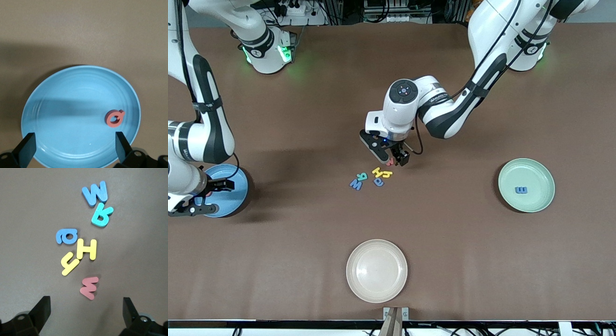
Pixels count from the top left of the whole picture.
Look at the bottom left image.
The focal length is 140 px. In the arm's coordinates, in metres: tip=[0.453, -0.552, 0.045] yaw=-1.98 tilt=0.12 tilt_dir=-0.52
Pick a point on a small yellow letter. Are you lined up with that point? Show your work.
Small yellow letter: at (69, 265)
Going straight down, the gripper lands at: (88, 294)
Gap right in the image ~ -0.028 m
Gap up in the image ~ 0.045 m
Image right, in the arm's axes = (cos(yaw), sin(yaw)) = (cos(-1.98), sin(-1.98)) = (-0.398, -0.917)
Image up, in the arm's axes = (-sin(yaw), cos(yaw)) = (0.917, -0.398)
Move = gap right * image right + gap up * image up = -0.028 * (-0.398, -0.917) + 0.045 * (0.917, -0.398) = (0.052, 0.008) m
Target = tip + move = (0.453, -0.552) + (0.052, 0.008) = (0.505, -0.544) m
Distance to move = sqrt(0.052**2 + 0.008**2) = 0.053 m
Lined up (within 0.02 m)? 0.053 >= 0.02, so no
